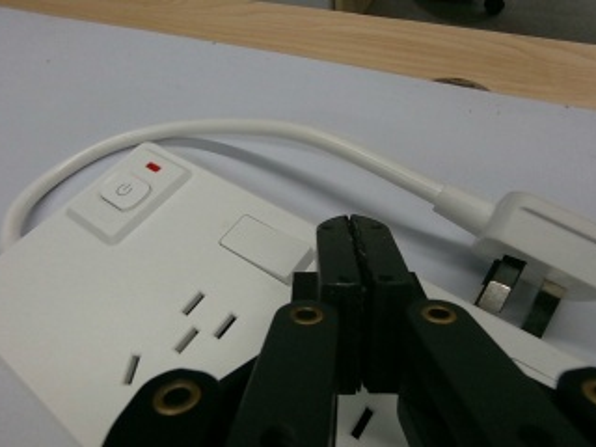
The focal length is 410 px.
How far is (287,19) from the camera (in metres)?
0.31

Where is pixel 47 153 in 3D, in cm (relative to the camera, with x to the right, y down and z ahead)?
(-12.6, -3.5, 20.8)

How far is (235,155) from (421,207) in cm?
8.8

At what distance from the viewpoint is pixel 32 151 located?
0.689 feet

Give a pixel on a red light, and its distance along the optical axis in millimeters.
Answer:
[153, 166], 153 millimeters

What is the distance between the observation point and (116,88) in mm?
236

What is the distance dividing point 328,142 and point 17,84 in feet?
0.71

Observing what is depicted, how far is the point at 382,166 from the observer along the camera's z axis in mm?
138

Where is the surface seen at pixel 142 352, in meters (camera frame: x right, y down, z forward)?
(-0.042, 0.035, 0.111)

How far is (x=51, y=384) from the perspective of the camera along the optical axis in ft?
0.36

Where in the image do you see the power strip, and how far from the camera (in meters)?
(107, 308), 0.121 meters

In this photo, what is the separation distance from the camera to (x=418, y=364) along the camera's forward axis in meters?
0.07

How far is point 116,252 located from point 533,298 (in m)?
0.14

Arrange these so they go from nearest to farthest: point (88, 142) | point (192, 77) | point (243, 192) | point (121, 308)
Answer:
point (121, 308)
point (243, 192)
point (88, 142)
point (192, 77)

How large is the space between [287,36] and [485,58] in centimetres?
13.8

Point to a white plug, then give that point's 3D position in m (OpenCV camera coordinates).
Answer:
(554, 243), at (0.070, 0.005, 0.107)

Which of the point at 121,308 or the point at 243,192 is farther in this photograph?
the point at 243,192

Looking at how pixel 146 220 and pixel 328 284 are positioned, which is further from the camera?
pixel 146 220

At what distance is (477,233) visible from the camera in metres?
0.12

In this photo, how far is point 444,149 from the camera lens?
0.588 feet
